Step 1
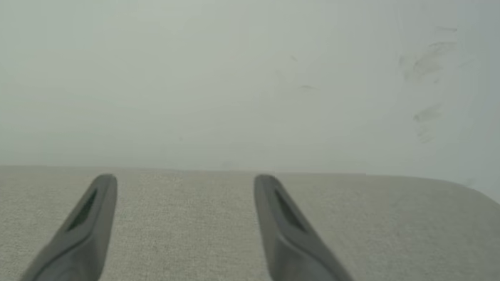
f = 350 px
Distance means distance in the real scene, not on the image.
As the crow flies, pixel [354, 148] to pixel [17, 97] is 26.2 inches.
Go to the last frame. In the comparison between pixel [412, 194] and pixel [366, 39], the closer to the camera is pixel [412, 194].
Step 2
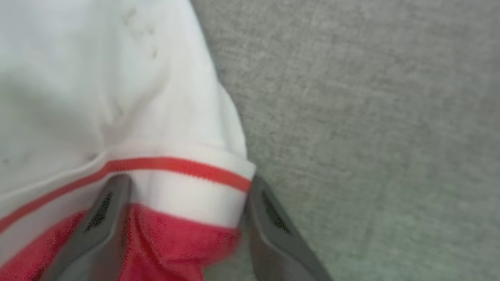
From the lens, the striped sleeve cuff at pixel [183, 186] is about 3.5 inches away.
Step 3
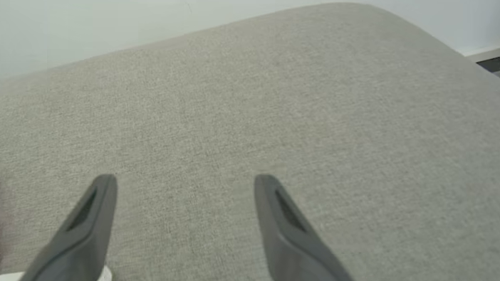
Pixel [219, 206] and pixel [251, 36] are 9.3 inches apart.
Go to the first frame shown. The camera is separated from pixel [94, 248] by 3.1 inches.
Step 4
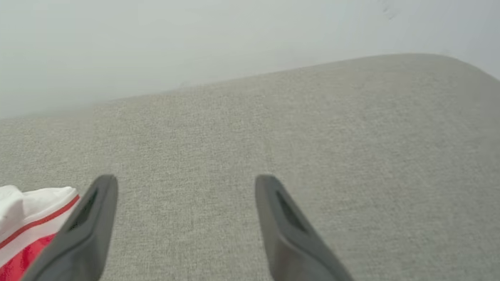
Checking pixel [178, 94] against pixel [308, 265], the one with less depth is pixel [308, 265].
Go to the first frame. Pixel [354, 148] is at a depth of 27.7 inches.
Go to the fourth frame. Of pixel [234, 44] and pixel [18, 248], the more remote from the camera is pixel [234, 44].
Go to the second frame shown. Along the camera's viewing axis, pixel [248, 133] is 3.7 inches out.
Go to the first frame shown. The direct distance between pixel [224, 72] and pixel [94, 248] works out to 22.6 inches.
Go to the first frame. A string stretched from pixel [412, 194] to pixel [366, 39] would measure 11.0 inches.
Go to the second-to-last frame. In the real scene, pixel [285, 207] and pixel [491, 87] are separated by 10.7 inches, point to point.
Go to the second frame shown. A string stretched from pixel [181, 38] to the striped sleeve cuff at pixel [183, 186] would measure 1.6 inches.
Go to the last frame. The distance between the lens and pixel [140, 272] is 8.4 inches.
